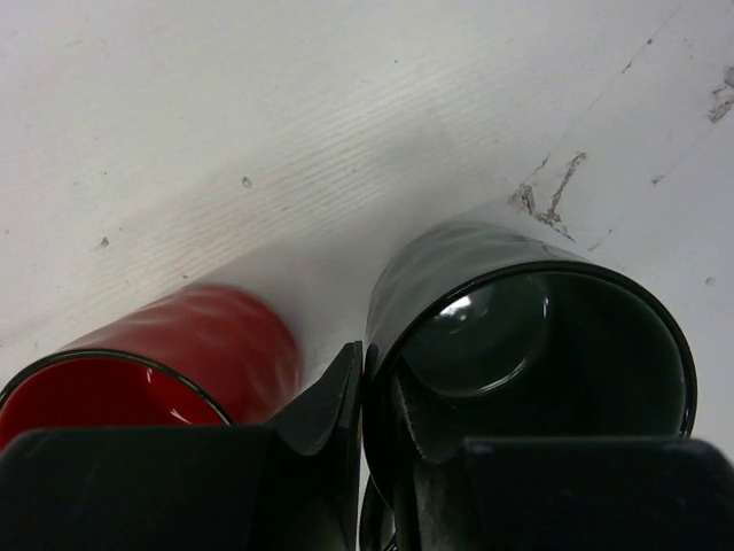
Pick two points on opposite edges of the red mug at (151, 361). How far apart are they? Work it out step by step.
Physical size: about 10.3 cm
Edge pixels: (17, 376), (296, 346)
Size in pixels = sqrt((296 - 17)^2 + (376 - 346)^2) = 281 px
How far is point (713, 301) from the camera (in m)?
0.200
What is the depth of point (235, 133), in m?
0.190
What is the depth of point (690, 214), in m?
0.191
